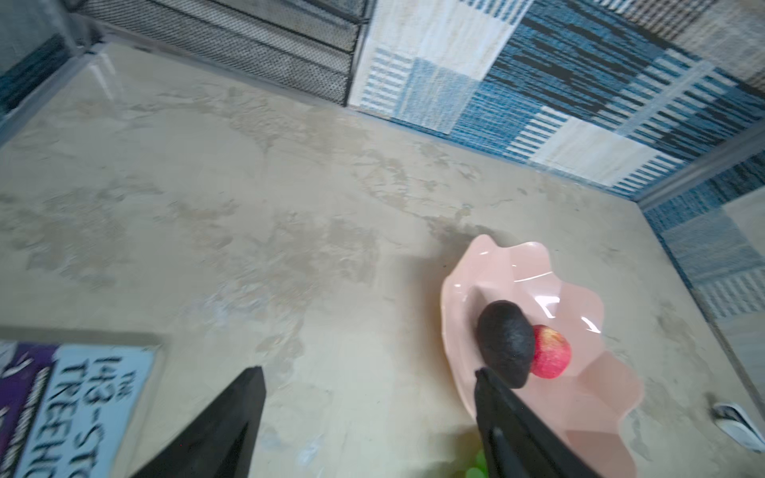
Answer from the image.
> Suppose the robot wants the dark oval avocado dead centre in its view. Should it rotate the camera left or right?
Right.
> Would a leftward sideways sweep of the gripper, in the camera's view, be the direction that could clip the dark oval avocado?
No.
